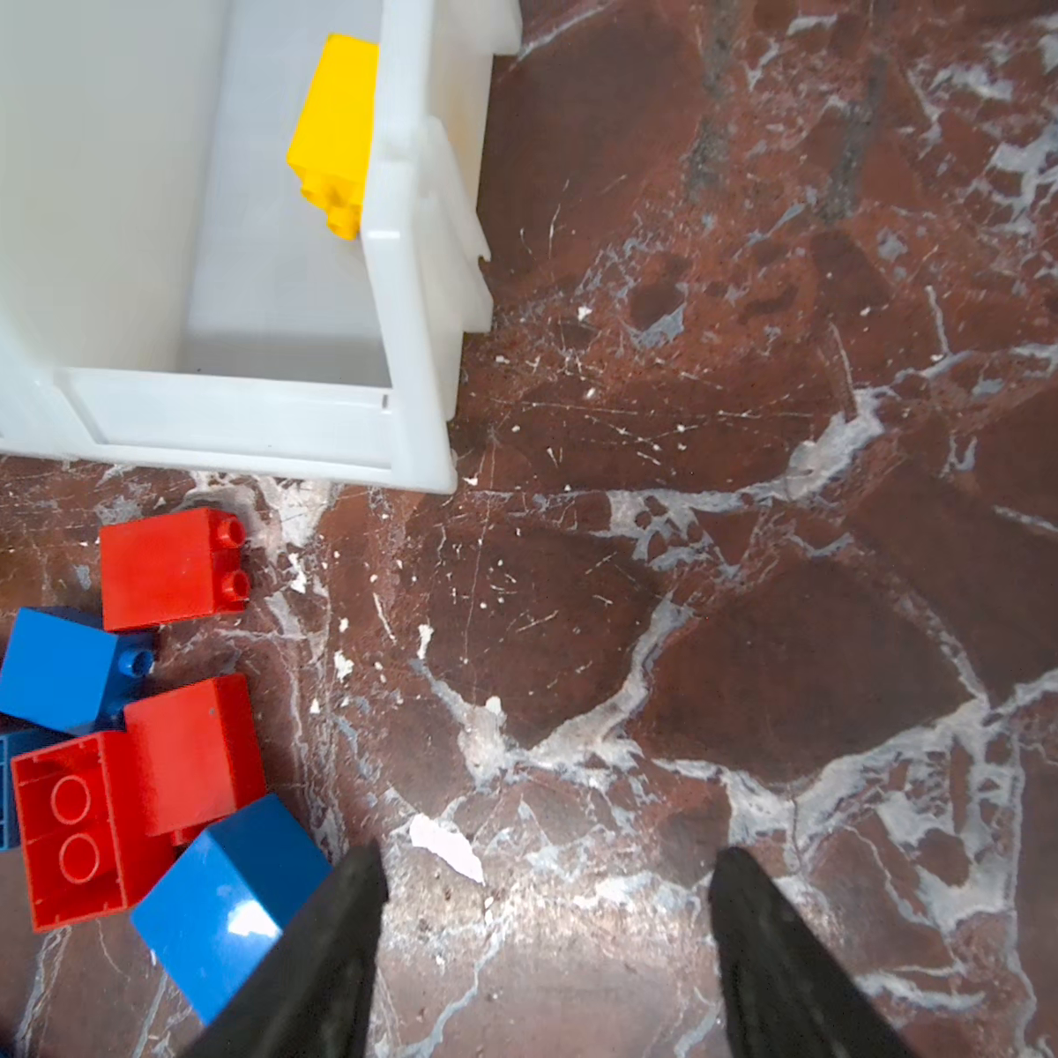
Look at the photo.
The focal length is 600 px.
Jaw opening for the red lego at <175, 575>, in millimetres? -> 43mm
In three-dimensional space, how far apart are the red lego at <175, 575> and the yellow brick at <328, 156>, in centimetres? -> 12.6cm
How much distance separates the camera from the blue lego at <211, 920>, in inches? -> 6.3in
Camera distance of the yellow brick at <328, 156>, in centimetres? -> 17.0cm
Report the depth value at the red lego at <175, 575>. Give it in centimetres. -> 18.8cm
